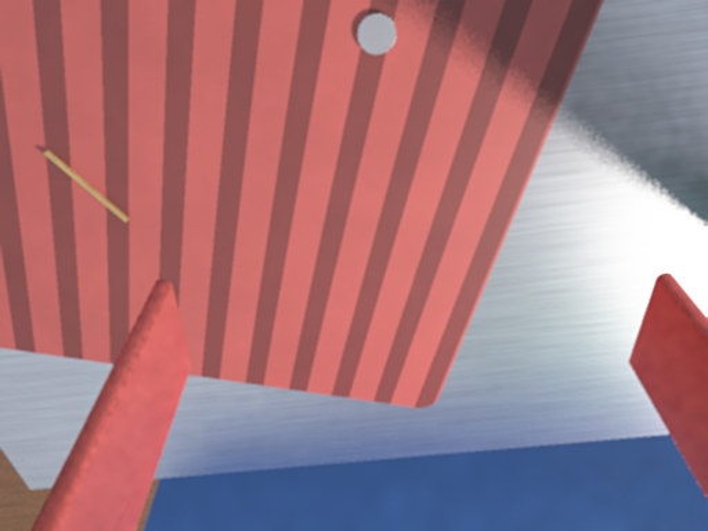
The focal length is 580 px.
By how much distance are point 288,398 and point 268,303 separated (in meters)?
0.093

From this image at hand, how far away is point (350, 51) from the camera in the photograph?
0.298 m

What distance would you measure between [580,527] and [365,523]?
0.246 metres

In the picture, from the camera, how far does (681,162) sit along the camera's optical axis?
335mm

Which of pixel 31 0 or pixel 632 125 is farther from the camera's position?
pixel 632 125

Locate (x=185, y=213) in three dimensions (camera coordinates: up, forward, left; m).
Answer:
(0.031, 0.349, 0.101)

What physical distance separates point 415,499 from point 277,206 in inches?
19.76

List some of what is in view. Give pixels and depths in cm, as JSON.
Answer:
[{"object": "coin", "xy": [376, 33], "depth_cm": 29.1}]

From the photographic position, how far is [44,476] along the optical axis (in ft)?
1.606

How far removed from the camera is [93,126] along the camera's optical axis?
319 mm

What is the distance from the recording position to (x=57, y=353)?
41.1 centimetres

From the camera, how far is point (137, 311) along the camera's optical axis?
0.391 m

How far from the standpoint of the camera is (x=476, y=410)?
0.449m

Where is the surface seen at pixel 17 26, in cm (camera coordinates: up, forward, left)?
(11.9, 29.0, 16.9)

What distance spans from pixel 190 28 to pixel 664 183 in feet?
0.918

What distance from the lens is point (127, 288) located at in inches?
14.96

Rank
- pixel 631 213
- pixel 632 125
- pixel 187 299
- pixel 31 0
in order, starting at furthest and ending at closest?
pixel 187 299 > pixel 631 213 > pixel 632 125 > pixel 31 0

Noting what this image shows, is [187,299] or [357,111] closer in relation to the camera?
[357,111]
